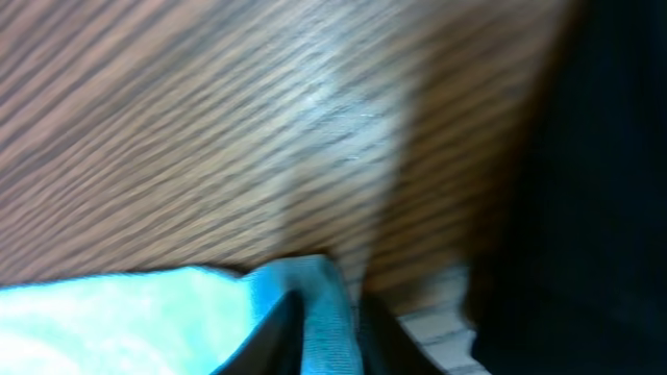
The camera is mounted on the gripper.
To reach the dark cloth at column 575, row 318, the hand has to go right.
